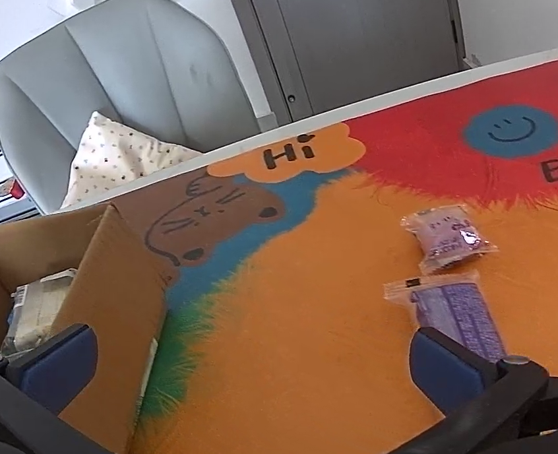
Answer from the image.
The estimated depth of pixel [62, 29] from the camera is 84.7 centimeters.
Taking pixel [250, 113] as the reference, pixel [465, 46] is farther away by 91.5 centimeters.
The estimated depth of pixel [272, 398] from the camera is 27.9 centimeters.
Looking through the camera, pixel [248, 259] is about 38.3 centimeters away.
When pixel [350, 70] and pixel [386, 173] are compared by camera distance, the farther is pixel [350, 70].
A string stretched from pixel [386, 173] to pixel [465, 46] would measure 174.5 centimeters.
